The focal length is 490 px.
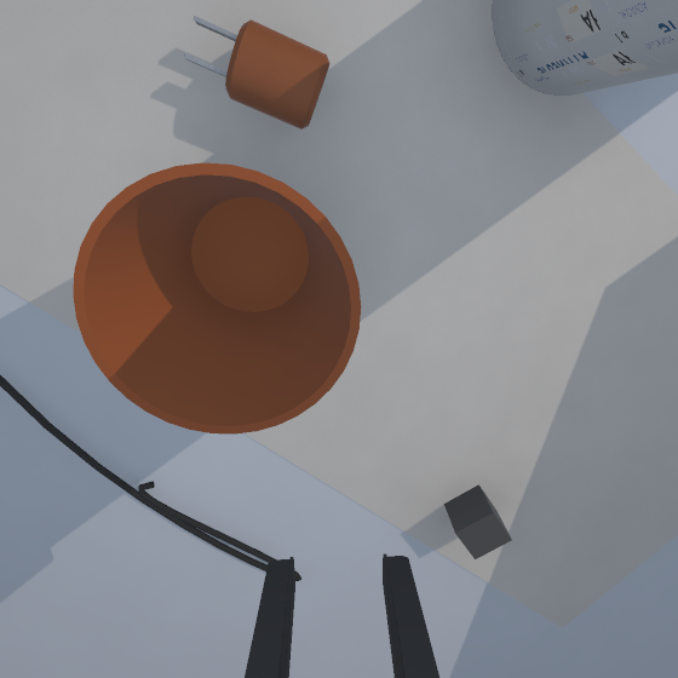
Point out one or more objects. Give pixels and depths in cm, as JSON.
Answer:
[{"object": "block", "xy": [477, 522], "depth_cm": 25.7}, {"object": "cup", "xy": [217, 298], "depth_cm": 22.4}, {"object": "charger", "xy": [271, 72], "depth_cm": 17.2}]

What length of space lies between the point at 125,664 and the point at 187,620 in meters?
0.056

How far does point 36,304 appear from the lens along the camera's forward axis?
224 mm

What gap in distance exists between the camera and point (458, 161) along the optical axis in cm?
21.3

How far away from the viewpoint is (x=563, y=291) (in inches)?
9.36

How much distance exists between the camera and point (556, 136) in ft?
0.694

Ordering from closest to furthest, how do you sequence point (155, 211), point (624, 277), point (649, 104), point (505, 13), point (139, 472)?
point (155, 211)
point (505, 13)
point (649, 104)
point (624, 277)
point (139, 472)

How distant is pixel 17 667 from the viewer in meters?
0.308

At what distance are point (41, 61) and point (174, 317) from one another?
0.371 ft

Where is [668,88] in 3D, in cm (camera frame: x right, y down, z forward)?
(14.1, -10.7, 20.8)

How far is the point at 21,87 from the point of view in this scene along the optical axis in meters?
0.193

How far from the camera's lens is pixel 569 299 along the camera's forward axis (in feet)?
0.786

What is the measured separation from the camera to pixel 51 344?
0.762 ft

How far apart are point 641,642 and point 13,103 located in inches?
18.72

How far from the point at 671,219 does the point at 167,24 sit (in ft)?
0.772

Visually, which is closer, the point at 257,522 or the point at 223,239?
the point at 223,239

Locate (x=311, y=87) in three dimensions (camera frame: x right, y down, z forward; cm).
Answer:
(-1.0, -9.0, 17.5)

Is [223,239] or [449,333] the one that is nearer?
[223,239]
